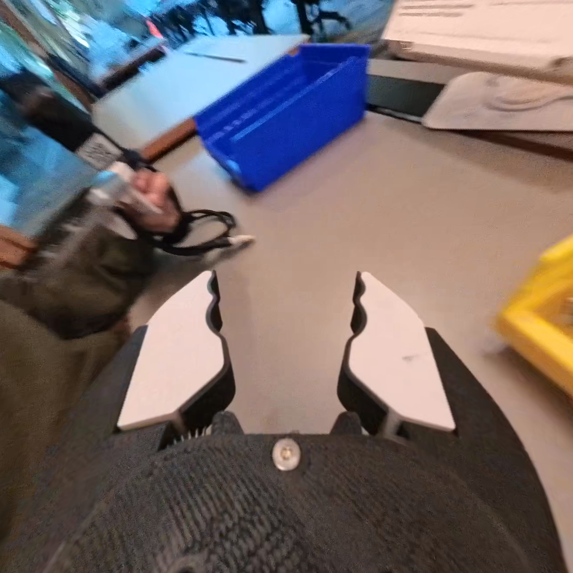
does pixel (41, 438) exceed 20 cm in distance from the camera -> yes
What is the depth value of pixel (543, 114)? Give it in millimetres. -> around 325 mm
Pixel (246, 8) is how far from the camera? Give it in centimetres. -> around 334.1 cm
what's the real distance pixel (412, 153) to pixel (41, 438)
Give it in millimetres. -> around 594 mm
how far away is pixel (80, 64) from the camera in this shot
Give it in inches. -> around 144.9 in
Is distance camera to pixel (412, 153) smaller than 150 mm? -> no
